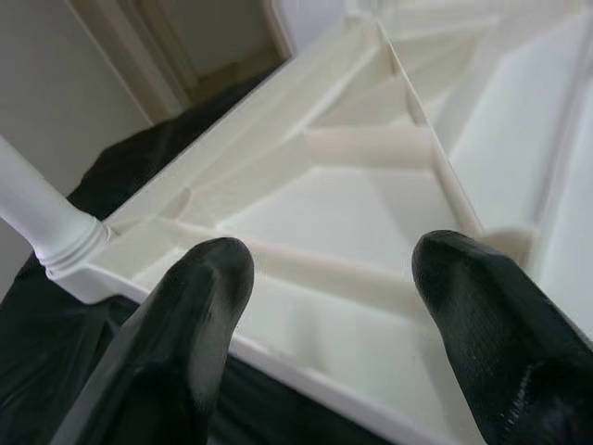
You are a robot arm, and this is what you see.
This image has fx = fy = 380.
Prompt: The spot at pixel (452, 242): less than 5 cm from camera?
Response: No.

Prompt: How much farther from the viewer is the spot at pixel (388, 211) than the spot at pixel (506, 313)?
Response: 14.5 cm.

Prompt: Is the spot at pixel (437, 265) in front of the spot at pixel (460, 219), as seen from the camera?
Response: Yes.

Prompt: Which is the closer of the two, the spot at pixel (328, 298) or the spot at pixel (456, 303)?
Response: The spot at pixel (456, 303), by the look of it.

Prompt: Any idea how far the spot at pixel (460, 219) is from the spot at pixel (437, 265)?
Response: They're about 9.8 cm apart.

